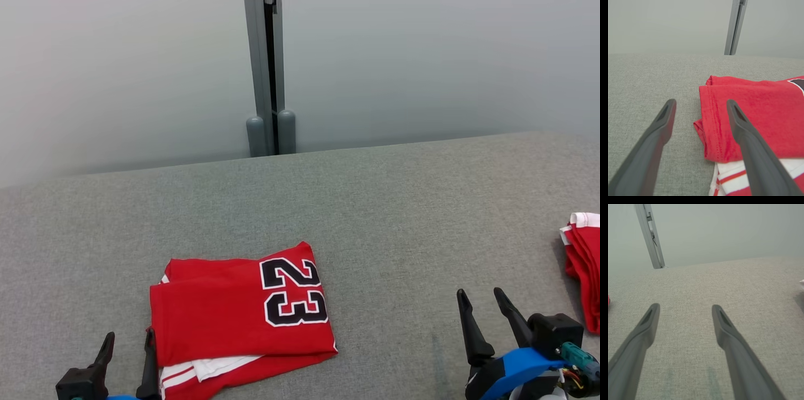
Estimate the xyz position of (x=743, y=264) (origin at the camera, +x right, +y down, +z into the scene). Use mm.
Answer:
(102, -104, 385)

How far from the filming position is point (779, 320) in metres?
0.212

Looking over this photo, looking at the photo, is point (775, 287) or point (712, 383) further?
point (775, 287)

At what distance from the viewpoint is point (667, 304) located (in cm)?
24.4

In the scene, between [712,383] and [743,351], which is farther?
[712,383]

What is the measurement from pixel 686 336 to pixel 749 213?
0.627 metres

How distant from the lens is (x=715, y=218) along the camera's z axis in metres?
0.595

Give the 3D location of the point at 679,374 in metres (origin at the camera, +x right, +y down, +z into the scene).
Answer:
(-0.031, 0.084, 0.153)

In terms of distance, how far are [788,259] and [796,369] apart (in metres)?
0.330

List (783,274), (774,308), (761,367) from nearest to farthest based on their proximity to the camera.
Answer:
(761,367) → (774,308) → (783,274)

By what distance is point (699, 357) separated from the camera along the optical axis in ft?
0.549

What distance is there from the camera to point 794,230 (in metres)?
0.643

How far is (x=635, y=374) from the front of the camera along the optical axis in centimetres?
6.0

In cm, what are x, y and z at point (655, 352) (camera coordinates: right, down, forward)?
(-6.7, 6.7, 17.1)

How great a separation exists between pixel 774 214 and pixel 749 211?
11.1 centimetres

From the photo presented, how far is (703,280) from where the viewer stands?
0.311 metres

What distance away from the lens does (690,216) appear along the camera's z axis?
1.907ft

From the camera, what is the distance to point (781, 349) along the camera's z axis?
0.177 metres

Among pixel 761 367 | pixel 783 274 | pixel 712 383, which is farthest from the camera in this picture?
pixel 783 274

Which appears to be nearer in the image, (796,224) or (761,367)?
(761,367)

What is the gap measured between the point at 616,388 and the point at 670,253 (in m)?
0.701
